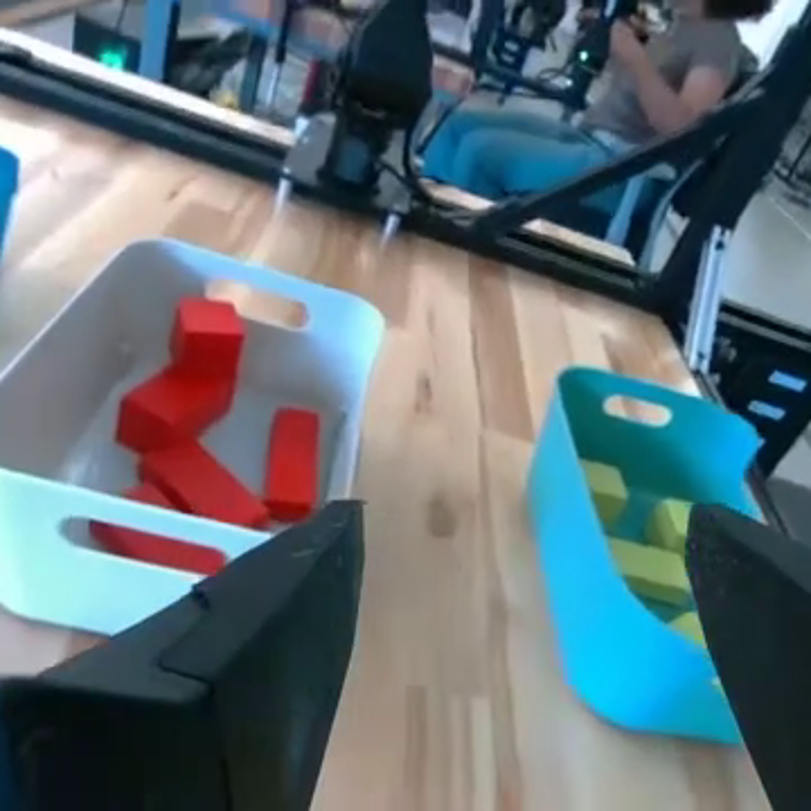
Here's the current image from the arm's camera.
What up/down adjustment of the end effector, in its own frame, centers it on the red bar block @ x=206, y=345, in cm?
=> down: 3.8 centimetres
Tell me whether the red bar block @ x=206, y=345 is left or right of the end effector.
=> left
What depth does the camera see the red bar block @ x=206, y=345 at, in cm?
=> 36.6 centimetres
